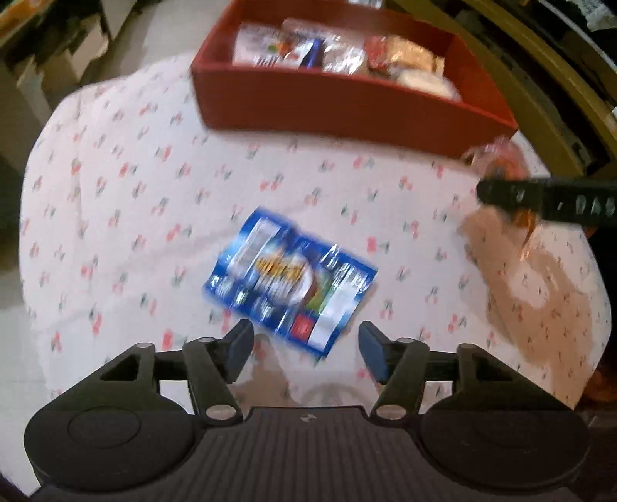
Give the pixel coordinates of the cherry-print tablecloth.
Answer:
(135, 193)

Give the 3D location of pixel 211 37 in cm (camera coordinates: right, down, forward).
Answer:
(-8.5, -19.4, 18.3)

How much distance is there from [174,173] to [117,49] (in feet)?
3.53

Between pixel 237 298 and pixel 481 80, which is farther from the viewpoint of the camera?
pixel 481 80

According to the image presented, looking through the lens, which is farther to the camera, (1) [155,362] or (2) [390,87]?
(2) [390,87]

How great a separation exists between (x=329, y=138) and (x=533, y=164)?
292 millimetres

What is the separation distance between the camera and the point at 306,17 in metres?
0.26

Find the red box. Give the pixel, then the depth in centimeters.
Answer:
(347, 108), 20.8 centimeters

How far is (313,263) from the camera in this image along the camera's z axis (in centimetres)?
18.7

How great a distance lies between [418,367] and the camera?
8.1 cm

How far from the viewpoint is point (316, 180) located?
21.8 cm

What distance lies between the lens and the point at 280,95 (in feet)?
0.64

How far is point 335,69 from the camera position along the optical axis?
228 millimetres

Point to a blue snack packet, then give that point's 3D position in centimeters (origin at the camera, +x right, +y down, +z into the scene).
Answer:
(289, 278), at (-1.3, 1.1, 18.0)

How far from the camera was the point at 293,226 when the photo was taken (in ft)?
0.64

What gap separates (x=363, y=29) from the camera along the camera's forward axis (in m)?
0.27

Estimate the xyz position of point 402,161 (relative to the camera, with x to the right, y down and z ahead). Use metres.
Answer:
(0.084, -0.090, 0.240)

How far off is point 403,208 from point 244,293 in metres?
0.14

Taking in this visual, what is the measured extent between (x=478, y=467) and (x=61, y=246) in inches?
10.69

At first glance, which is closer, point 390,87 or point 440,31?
point 390,87
